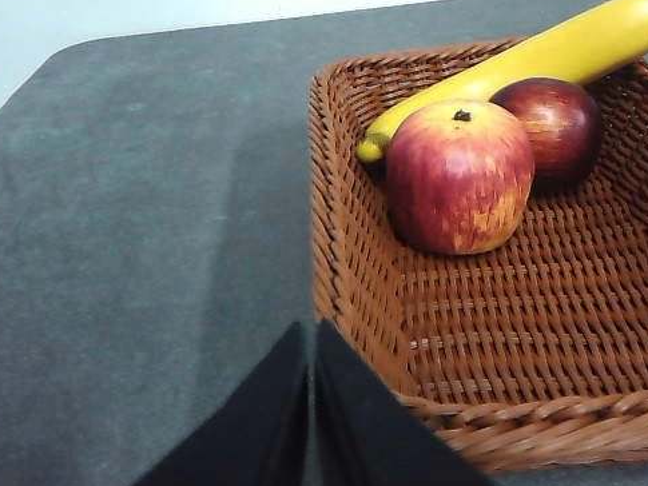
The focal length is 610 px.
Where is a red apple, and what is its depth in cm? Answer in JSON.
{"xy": [460, 155], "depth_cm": 26.7}
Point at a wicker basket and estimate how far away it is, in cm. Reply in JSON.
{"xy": [571, 345], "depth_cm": 25.2}
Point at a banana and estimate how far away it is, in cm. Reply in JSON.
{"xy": [615, 32], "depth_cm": 33.4}
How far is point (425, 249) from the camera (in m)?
0.301
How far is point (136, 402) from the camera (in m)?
0.259
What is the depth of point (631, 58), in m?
0.342
